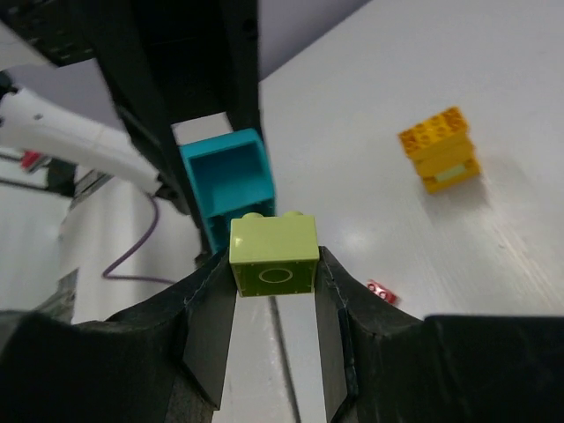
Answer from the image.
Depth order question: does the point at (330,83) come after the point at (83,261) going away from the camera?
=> no
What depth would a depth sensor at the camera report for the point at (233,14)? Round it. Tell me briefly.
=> The point at (233,14) lies at roughly 15 cm from the camera.
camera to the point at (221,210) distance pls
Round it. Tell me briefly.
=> From the viewpoint of this photo, the point at (221,210) is 14 cm away.
